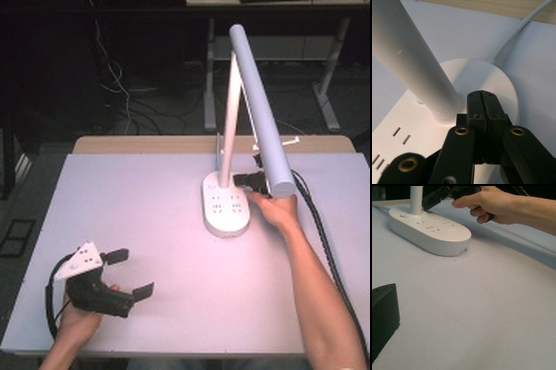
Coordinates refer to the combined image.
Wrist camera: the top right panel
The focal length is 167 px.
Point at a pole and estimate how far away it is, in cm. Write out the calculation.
Position in the image: (396, 49)
Edge pixels: (382, 62), (415, 27)
Size in pixels = √((415 − 382)² + (62 − 27)²) = 48 px
Real size ≈ 2.0 cm
Depth = focal length × real size ÷ size in pixels = 167 × 2.0 ÷ 48 = 7.0 cm
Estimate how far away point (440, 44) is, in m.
0.22
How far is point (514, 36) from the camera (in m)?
0.18
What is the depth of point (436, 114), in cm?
11.3
